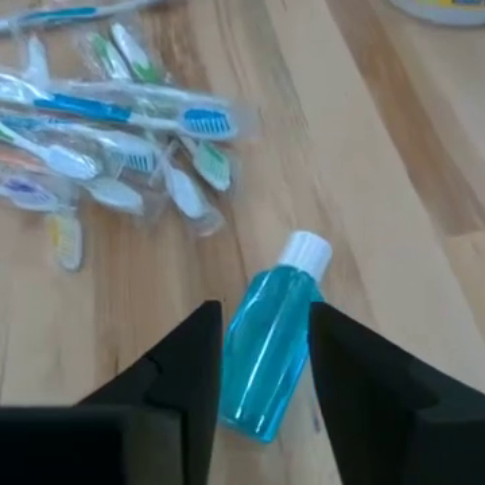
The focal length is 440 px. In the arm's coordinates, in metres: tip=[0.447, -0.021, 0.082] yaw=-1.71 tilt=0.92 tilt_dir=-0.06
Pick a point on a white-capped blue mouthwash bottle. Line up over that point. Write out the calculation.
White-capped blue mouthwash bottle: at (264, 359)
Spot straight below the gripper: (268, 386)
Offset right in the image: about 0.000 m
Offset up in the image: about 0.010 m
Image right, in the arm's axes = (cos(yaw), sin(yaw)) = (cos(-1.71), sin(-1.71)) = (-0.139, -0.990)
Image up, in the arm's axes = (-sin(yaw), cos(yaw)) = (0.990, -0.139)
Move = offset right * image right + offset up * image up = 0.000 * (-0.139, -0.990) + 0.010 * (0.990, -0.139) = (0.010, -0.001) m
Target = tip + move = (0.447, -0.021) + (0.010, -0.001) = (0.457, -0.022) m
Distance to move = sqrt(0.010^2 + (-0.001)^2) = 0.010 m
Lined up already (within 0.02 m)? 0.010 < 0.02, so yes
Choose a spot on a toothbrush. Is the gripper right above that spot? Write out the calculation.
Toothbrush: at (66, 162)
Spot straight below the gripper: (268, 386)
Offset right in the image: about -0.099 m
Offset up in the image: about 0.113 m
Image right, in the arm's axes = (cos(yaw), sin(yaw)) = (cos(-1.71), sin(-1.71)) = (-0.139, -0.990)
Image up, in the arm's axes = (-sin(yaw), cos(yaw)) = (0.990, -0.139)
Move = offset right * image right + offset up * image up = -0.099 * (-0.139, -0.990) + 0.113 * (0.990, -0.139) = (0.126, 0.082) m
Target = tip + move = (0.447, -0.021) + (0.126, 0.082) = (0.573, 0.061) m
Distance to move = sqrt(0.126^2 + 0.082^2) = 0.150 m
Lined up (within 0.02 m)? 0.150 >= 0.02, so no
